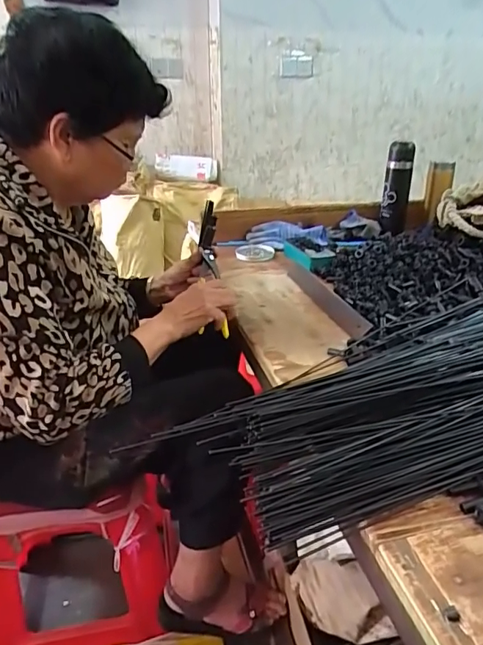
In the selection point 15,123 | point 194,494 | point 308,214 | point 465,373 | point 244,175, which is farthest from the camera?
point 244,175

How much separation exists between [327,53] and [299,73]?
174mm

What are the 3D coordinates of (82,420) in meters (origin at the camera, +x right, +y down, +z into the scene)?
(-0.214, 0.132, 0.662)

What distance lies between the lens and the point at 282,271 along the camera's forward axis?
1.067m

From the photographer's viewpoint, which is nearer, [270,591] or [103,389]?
[103,389]

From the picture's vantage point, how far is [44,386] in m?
0.626

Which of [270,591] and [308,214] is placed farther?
[308,214]

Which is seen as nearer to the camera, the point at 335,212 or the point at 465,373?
the point at 465,373

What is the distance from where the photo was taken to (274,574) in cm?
102.2

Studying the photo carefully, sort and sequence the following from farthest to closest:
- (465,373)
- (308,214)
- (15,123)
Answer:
1. (308,214)
2. (15,123)
3. (465,373)

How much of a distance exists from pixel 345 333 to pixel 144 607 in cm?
67.6

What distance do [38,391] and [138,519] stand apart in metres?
0.400

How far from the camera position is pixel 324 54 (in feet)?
8.441

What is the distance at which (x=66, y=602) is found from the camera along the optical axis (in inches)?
44.99

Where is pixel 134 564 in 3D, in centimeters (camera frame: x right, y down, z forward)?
(-19.8, 44.9, 91.3)

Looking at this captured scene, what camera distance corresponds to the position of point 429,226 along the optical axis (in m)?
1.206

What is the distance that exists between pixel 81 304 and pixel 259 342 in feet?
0.901

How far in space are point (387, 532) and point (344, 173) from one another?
257.8 centimetres

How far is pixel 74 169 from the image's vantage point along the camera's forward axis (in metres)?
0.720

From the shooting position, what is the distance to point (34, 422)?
63.1cm

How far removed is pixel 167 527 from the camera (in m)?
1.312

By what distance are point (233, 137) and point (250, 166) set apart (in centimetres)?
17.4

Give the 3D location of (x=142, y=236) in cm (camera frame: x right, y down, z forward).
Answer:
(-41.1, -35.6, 204.6)
